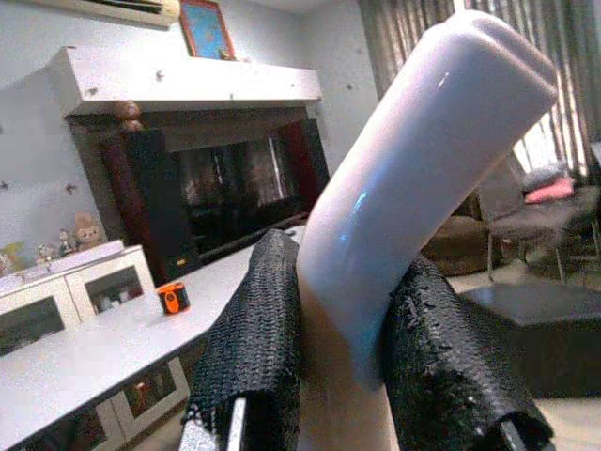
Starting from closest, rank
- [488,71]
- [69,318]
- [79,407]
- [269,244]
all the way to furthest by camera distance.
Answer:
[488,71]
[269,244]
[79,407]
[69,318]

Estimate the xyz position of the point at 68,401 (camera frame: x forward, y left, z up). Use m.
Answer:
(0.746, 0.457, -0.351)

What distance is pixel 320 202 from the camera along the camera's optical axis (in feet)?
0.259

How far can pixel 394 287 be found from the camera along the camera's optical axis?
72 millimetres

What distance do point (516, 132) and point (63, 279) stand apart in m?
1.716

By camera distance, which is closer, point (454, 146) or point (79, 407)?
point (454, 146)

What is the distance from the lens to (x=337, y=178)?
7.7 cm

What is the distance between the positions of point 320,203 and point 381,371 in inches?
1.39

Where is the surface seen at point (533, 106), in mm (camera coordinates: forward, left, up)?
(66, -41, 20)

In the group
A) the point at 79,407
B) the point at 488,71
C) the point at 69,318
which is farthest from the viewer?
the point at 69,318

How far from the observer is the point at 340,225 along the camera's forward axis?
7.2cm

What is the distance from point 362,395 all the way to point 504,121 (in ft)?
0.195

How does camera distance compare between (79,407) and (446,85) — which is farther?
(79,407)

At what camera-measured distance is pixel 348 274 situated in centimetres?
7.1

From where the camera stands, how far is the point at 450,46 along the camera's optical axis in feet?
0.214

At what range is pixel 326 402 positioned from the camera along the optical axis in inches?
3.12

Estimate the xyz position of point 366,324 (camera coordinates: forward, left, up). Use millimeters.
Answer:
(73, -13, -20)

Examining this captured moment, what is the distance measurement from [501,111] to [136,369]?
2.948 ft

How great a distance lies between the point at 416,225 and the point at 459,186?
0.011 meters

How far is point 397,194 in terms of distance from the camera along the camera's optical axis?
0.068m

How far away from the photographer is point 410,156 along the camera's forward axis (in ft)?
0.220

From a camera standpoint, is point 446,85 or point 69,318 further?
point 69,318
